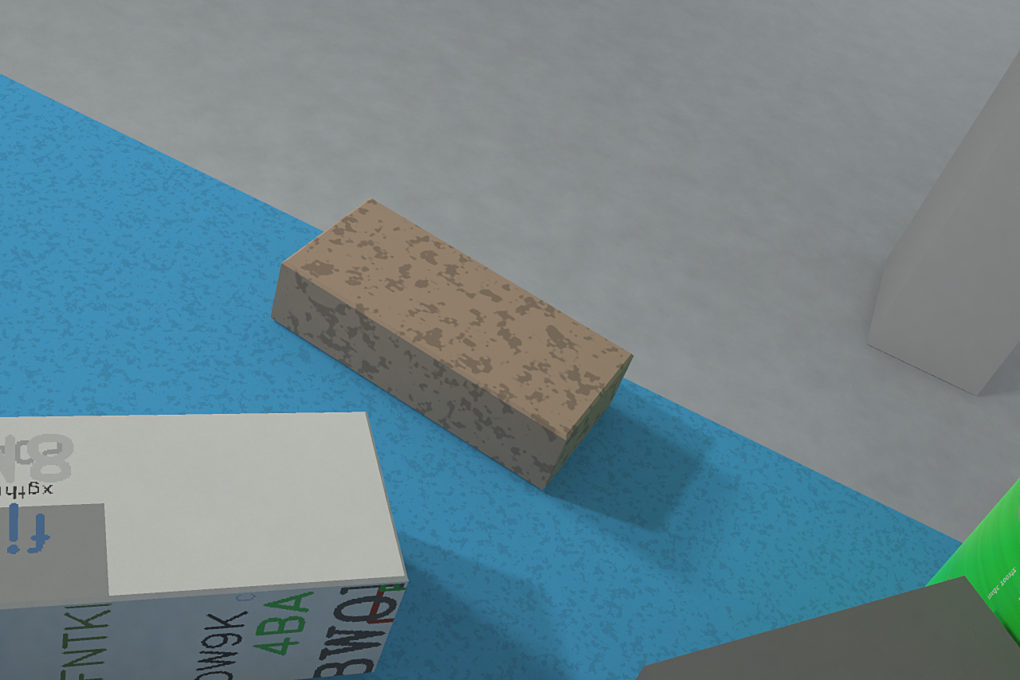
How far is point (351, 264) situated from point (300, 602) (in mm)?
114

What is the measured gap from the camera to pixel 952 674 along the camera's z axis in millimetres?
237

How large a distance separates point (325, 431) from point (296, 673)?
0.167 feet

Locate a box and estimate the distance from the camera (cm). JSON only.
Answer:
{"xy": [451, 338], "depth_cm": 31.6}

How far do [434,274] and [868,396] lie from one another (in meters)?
1.562

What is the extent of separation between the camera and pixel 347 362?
1.074 ft

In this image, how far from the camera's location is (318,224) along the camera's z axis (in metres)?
1.725

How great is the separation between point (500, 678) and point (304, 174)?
5.204 ft

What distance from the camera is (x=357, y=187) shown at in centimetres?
181.1

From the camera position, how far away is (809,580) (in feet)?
1.051

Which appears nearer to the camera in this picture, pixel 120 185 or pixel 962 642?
pixel 962 642

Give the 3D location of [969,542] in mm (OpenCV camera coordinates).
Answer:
(107, 47, 285)

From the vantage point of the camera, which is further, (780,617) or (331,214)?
(331,214)

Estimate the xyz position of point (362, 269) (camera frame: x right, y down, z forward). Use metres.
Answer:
(-0.040, -0.019, 0.326)

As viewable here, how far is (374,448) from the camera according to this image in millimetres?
263

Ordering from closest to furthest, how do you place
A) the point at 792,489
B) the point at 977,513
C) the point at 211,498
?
the point at 211,498 < the point at 792,489 < the point at 977,513

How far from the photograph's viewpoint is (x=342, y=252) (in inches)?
12.96

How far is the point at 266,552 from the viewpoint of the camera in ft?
0.776
